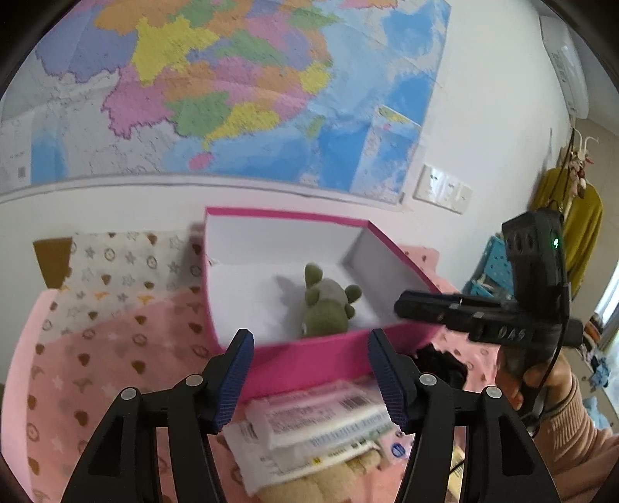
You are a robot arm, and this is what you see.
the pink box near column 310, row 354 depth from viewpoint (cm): 18.5
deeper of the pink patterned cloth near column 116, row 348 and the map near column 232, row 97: map
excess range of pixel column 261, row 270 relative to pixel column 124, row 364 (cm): 20.6
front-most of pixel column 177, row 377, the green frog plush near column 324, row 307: pixel column 177, row 377
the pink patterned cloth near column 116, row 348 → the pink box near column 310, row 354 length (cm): 22.9
